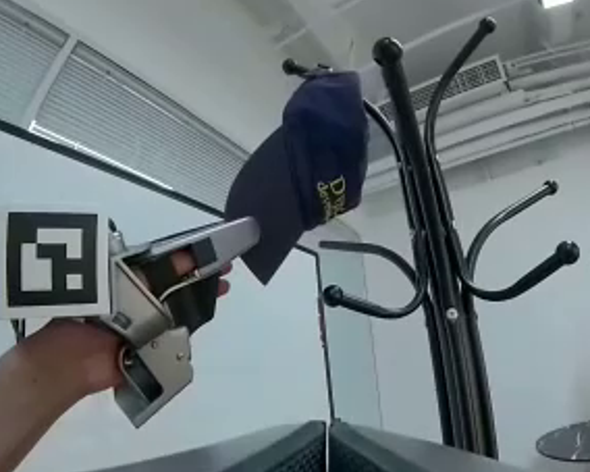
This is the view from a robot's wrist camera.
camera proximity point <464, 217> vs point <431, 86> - Point <431, 86>.
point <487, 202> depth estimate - 7.1 ft.
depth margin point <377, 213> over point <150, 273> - 8.3 ft.
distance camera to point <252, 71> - 6.5 ft.
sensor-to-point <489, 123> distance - 6.4 ft.
